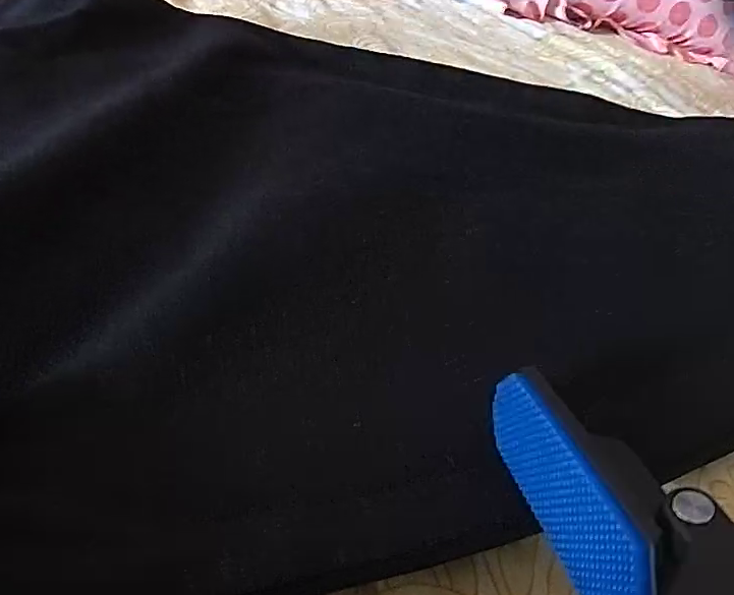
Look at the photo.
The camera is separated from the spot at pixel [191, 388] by 123mm.
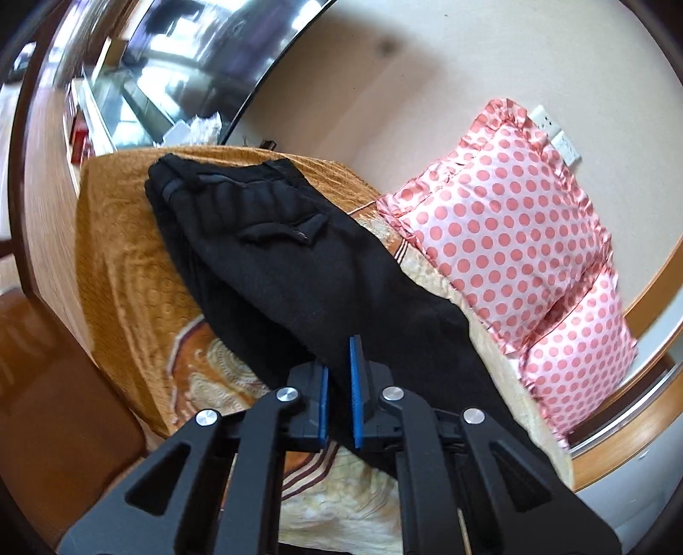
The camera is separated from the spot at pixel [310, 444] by 65mm.
